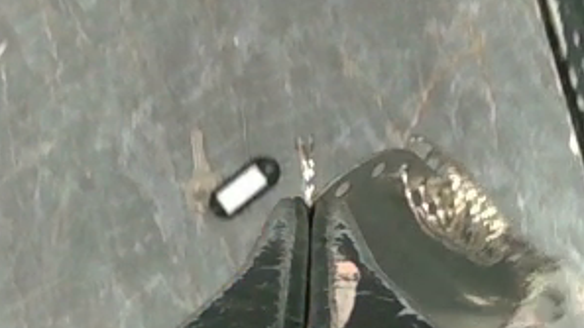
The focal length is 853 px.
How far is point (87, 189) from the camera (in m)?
0.540
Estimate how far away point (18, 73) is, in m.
0.598
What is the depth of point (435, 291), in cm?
44.9
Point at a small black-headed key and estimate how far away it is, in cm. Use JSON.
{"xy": [249, 188], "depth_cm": 50.7}
